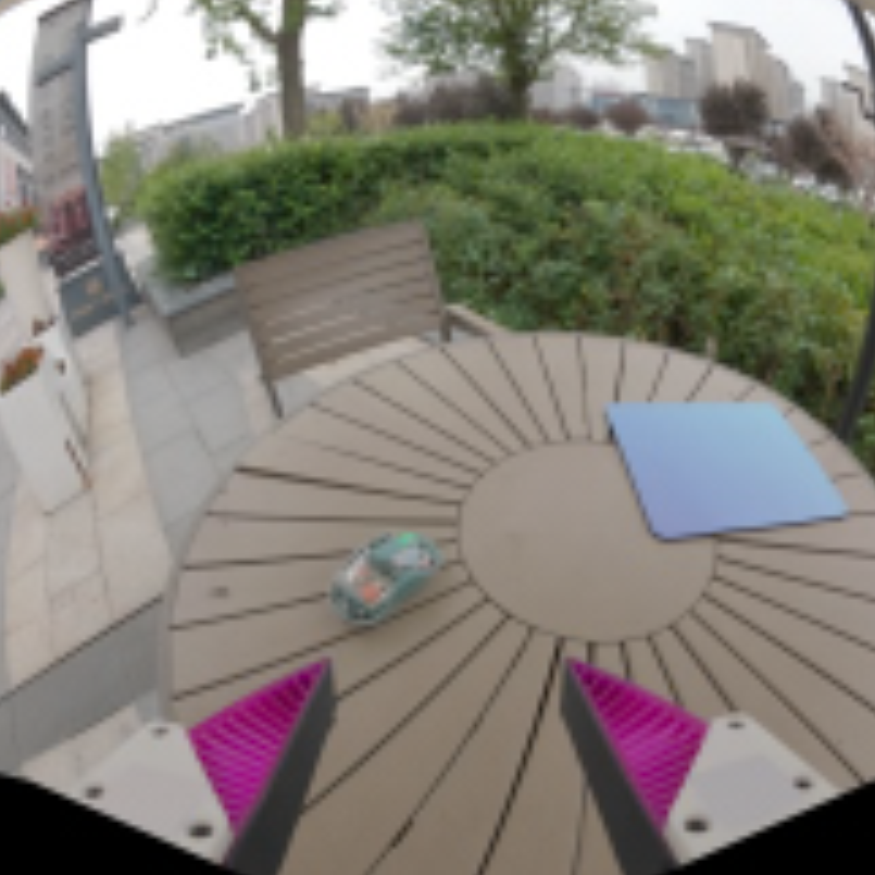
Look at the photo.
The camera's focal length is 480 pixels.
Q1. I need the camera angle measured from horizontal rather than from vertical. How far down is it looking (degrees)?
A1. 36°.

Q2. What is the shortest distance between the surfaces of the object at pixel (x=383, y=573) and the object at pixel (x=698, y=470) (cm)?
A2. 20.0 cm.

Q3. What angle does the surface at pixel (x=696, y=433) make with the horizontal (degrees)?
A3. 1°.

